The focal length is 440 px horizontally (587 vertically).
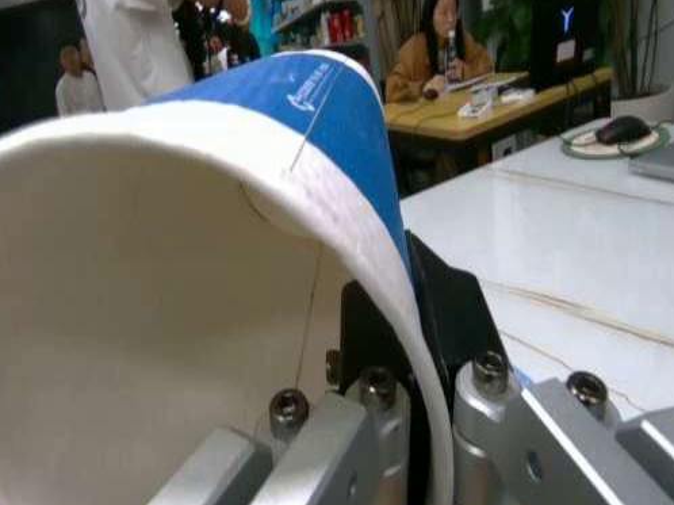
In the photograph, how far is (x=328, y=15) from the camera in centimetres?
324.4

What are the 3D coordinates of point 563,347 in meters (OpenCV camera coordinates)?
(0.267, 0.083, 0.504)

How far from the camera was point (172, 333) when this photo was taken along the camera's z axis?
0.538 feet

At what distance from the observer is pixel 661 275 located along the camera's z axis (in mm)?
556

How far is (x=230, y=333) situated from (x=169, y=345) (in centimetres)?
2.2

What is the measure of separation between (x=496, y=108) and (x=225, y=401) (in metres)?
1.70

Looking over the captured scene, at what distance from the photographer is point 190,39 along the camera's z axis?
4.352 feet

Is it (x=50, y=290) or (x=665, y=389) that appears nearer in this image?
(x=50, y=290)

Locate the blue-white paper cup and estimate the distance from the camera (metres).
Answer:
(167,324), 0.162 metres

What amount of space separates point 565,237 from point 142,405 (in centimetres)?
70.3

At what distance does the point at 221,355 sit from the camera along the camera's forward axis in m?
0.17

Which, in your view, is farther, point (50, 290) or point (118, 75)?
point (118, 75)

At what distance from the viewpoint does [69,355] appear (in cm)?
14.3

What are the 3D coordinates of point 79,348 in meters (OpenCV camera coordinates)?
(-0.084, 0.023, 0.144)

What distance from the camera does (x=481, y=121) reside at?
1.57m

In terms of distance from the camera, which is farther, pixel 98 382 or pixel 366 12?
pixel 366 12

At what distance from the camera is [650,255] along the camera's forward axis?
0.59 meters

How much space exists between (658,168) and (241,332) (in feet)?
2.84
